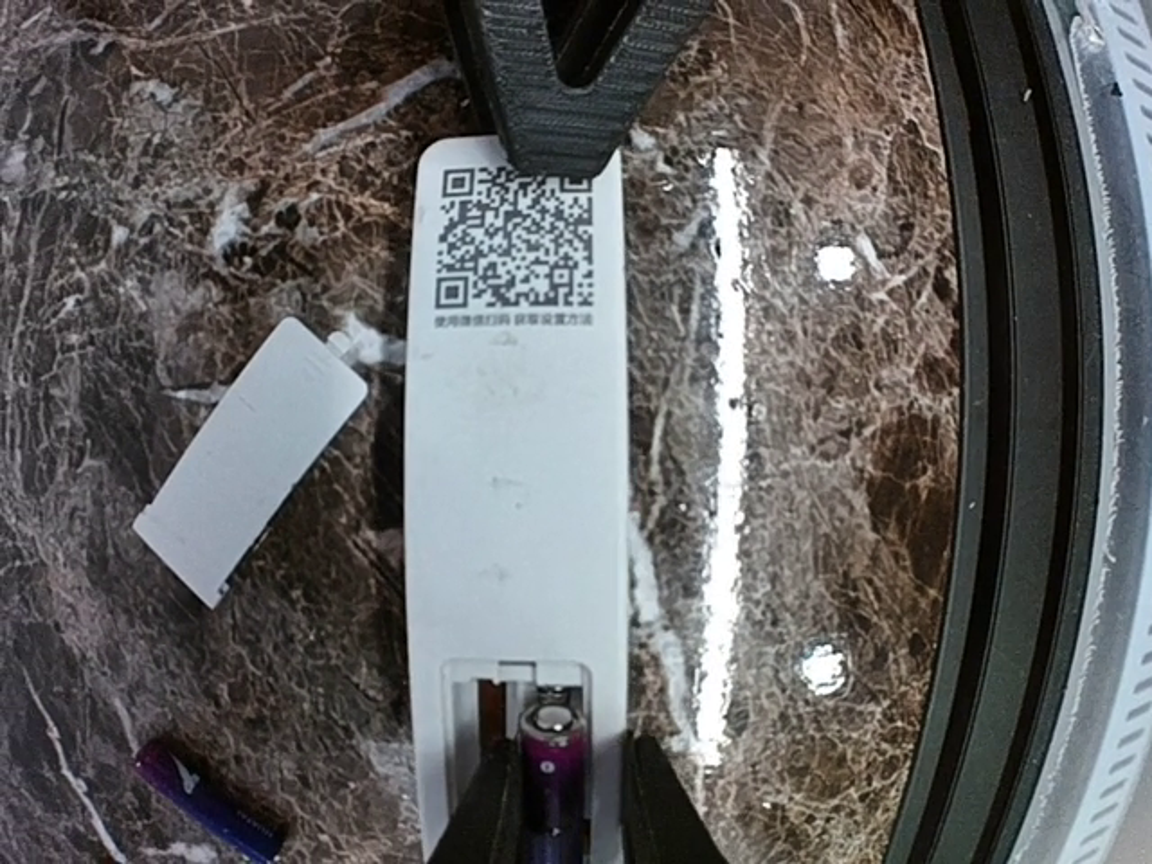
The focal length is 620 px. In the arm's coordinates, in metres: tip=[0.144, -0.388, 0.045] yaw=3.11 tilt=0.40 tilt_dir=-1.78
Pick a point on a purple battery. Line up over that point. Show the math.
Purple battery: at (553, 729)
Where the gripper would land: (563, 686)
Gap right in the image ≈ -0.003 m
Gap up in the image ≈ 0.010 m (measured parallel to the ground, though from here the point appears below the landing spot)
Image right, in the arm's axes = (cos(yaw), sin(yaw)) = (cos(3.11), sin(3.11)) = (-1.000, 0.032)
Image up, in the arm's axes = (-sin(yaw), cos(yaw)) = (-0.032, -1.000)
Move = gap right × image right + gap up × image up = -0.003 × (-1.000, 0.032) + 0.010 × (-0.032, -1.000) = (0.003, -0.010) m
Target = tip + move = (0.144, -0.388) + (0.003, -0.010) = (0.147, -0.398) m
Length of the move = √(0.003² + (-0.010)²) = 0.010 m
Lined up already (within 0.02 m)? 0.010 < 0.02, so yes
